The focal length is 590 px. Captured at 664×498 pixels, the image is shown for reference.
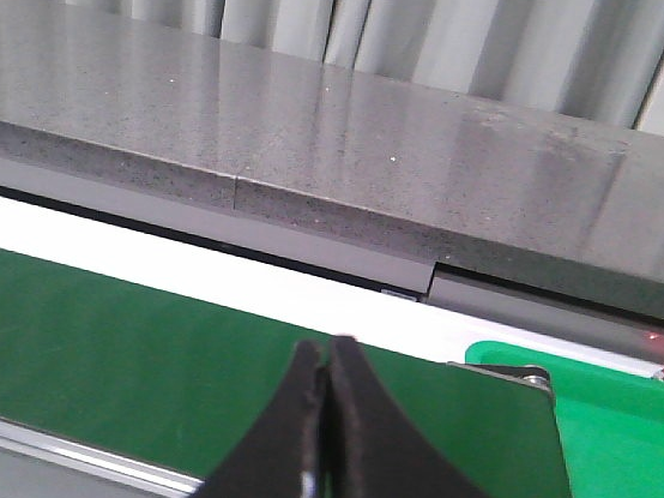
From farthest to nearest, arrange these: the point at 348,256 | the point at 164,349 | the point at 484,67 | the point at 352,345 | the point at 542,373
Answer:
the point at 484,67
the point at 348,256
the point at 542,373
the point at 164,349
the point at 352,345

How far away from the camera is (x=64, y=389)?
357 millimetres

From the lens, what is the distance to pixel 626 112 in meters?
1.07

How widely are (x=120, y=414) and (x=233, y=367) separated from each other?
0.08 metres

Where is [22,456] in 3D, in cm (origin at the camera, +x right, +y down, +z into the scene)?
(-17.6, 11.8, 34.1)

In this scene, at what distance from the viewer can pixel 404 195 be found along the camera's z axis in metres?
0.64

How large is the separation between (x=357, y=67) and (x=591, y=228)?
611 mm

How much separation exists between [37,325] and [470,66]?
884 mm

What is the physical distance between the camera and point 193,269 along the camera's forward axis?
1.987 feet

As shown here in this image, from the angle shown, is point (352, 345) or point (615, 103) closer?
point (352, 345)

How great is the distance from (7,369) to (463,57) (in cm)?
92.4

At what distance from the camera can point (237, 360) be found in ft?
1.33

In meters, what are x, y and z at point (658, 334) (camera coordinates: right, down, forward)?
(0.325, 0.084, 0.603)

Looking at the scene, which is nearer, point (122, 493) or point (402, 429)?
point (402, 429)

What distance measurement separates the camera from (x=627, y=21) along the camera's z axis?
101.9 centimetres

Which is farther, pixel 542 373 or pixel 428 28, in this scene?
pixel 428 28

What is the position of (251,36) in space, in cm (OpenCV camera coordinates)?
(-16.0, -41.9, 115.0)

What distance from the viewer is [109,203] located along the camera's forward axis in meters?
0.65

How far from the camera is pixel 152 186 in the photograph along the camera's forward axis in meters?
0.62

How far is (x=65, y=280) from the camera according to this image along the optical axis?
445 millimetres

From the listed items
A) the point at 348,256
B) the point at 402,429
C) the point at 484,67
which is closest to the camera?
the point at 402,429

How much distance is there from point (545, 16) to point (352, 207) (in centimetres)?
66.8

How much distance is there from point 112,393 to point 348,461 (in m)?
0.32
